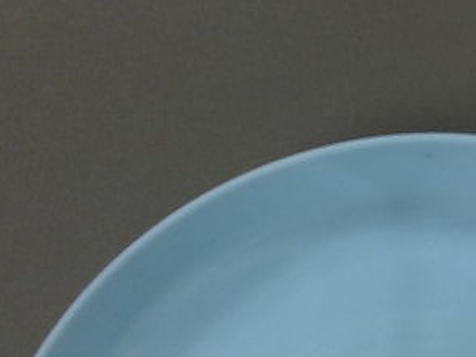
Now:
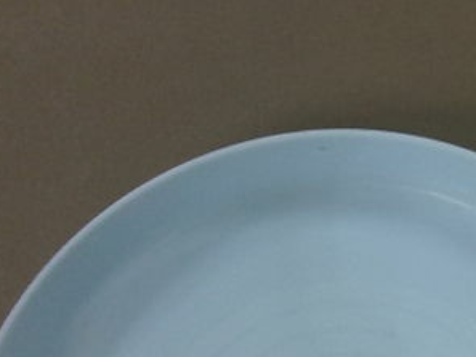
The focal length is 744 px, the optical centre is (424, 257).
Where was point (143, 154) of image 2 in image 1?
[213, 149]
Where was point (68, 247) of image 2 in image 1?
[125, 255]
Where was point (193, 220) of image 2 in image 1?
[270, 229]
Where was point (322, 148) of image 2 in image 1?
[430, 153]
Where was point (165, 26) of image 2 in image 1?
[247, 2]
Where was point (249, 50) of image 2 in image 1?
[341, 34]
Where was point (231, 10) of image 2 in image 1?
out of view
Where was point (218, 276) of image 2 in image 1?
[294, 296]
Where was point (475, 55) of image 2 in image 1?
out of view
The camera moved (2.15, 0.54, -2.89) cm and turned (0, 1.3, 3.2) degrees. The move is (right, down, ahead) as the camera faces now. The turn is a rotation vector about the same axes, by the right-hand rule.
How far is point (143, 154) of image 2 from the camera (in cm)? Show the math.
Same point in image 1: (213, 149)
Lens distortion: small
Without the rotation = (213, 149) rotated by (0, -1.3, -3.2) degrees = (189, 161)
Disparity in x = 189 - 143 = 46 px
Pixels from centre = 189 - 424 = -235 px
Depth = (focal length * move right - pixels from centre * move ahead) / disparity = (744 * 2.15 - (-235) * (-2.89)) / 46 = (1599.6 - 679.15) / 46 = 920.45 / 46 = 20.0 cm
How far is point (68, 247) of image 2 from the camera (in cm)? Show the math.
Same point in image 1: (125, 255)
Lens distortion: small
Without the rotation = (125, 255) rotated by (0, -1.3, -3.2) degrees = (106, 272)
Disparity in x = 106 - 68 = 38 px
Pixels from centre = 106 - 424 = -318 px
Depth = (focal length * move right - pixels from centre * move ahead) / disparity = (744 * 2.15 - (-318) * (-2.89)) / 38 = (1599.6 - 919.02) / 38 = 680.58 / 38 = 17.9 cm
